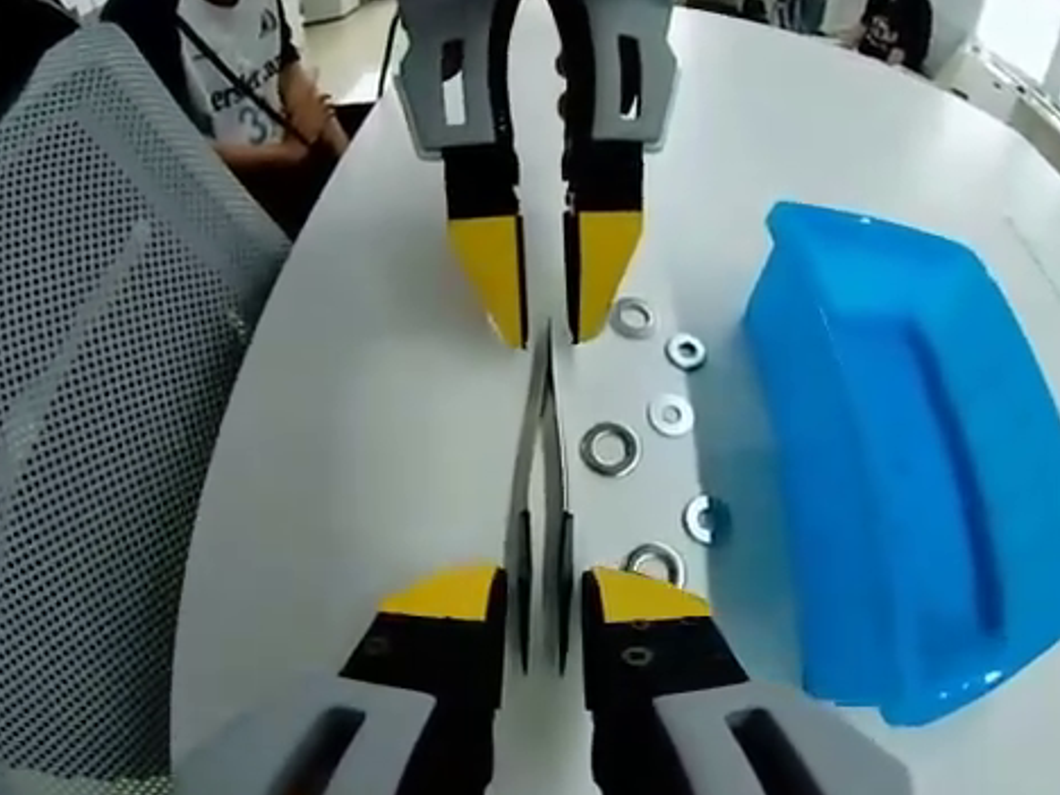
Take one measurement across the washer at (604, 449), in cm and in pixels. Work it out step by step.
True size ≈ 1.9 cm
Edge pixels: (580, 449), (637, 449)
Apparent size = 637 − 580 = 57 px
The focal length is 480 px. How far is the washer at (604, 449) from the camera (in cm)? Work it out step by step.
Depth = focal length × true size ÷ apparent size = 480 × 1.9 ÷ 57 = 16.0 cm
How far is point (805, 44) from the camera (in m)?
0.514
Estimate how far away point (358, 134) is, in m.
0.269
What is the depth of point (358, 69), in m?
2.209
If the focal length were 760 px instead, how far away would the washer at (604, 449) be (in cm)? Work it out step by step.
Depth = focal length × true size ÷ apparent size = 760 × 1.9 ÷ 57 = 25.3 cm
